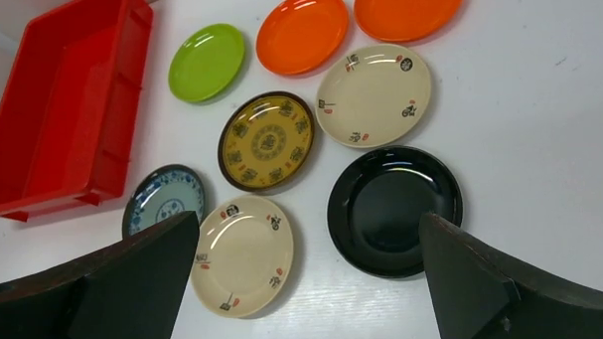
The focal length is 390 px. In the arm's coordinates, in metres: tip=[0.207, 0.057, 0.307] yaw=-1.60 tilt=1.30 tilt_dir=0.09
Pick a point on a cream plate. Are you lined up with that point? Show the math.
Cream plate: at (374, 95)
Where the gripper would land if lowered straight down: (432, 294)
Gap right in the image ≈ -0.047 m
Gap up in the image ≈ 0.251 m
Image right, in the arm's axes = (cos(yaw), sin(yaw)) = (cos(-1.60), sin(-1.60)) = (-0.029, -1.000)
Image up, in the arm's axes = (-sin(yaw), cos(yaw)) = (1.000, -0.029)
Move = gap right × image right + gap up × image up = -0.047 × (-0.029, -1.000) + 0.251 × (1.000, -0.029) = (0.252, 0.040) m
New position = tip + move = (0.207, 0.057) + (0.252, 0.040) = (0.459, 0.097) m
Length of the move = √(0.252² + 0.040²) = 0.255 m
Lined up (within 0.02 m)? 0.255 ≥ 0.02, so no
